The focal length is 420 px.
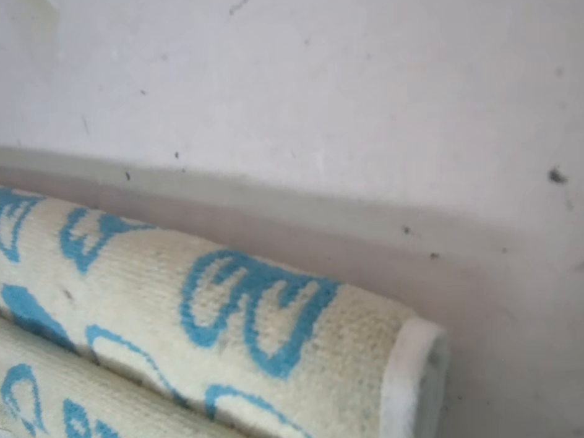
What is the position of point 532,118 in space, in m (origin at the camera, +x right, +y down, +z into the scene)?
(0.043, -0.016, 0.072)

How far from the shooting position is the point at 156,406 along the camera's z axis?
4.89 inches

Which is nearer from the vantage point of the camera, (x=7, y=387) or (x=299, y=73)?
(x=299, y=73)

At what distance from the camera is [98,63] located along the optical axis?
0.490 ft

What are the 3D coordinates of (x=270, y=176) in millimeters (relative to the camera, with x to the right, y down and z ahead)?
(-4, -9, 110)

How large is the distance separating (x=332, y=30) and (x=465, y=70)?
0.100ft

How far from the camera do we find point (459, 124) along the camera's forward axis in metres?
0.08

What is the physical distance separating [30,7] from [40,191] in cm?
6.0

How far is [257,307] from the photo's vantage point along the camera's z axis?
0.10 metres

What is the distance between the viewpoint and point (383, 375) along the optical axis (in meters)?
0.08

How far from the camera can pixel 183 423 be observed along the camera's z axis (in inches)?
4.58

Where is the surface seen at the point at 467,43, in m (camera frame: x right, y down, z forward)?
(0.033, -0.029, 0.078)

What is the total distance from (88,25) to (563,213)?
145 mm

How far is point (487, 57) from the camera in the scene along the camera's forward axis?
0.08 meters

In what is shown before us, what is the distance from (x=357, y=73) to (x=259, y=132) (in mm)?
30

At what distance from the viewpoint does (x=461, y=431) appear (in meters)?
0.09

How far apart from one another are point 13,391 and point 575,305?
205 mm

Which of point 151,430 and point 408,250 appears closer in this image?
point 408,250

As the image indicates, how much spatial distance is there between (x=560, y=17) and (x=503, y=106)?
0.047 ft

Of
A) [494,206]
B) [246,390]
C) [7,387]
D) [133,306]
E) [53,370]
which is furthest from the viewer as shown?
[7,387]

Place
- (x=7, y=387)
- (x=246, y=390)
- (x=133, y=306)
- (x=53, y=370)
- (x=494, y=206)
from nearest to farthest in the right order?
(x=494, y=206), (x=246, y=390), (x=133, y=306), (x=53, y=370), (x=7, y=387)

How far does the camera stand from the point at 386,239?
92 millimetres

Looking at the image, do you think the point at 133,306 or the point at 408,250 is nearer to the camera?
the point at 408,250
